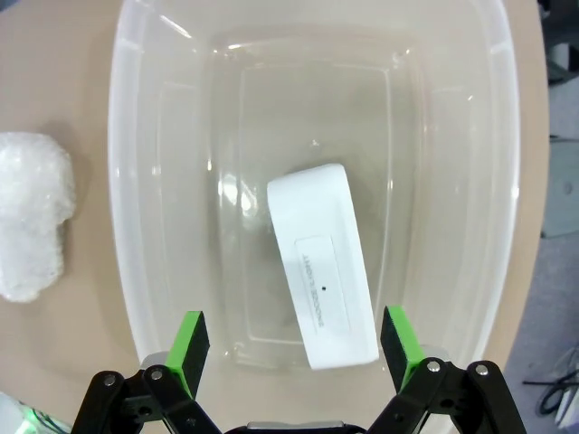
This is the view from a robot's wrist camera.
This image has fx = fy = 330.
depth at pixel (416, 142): 23.7 cm
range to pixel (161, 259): 27.6 cm
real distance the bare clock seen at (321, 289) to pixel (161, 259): 15.7 cm
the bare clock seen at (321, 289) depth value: 19.1 cm
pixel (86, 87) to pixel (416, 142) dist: 29.3 cm
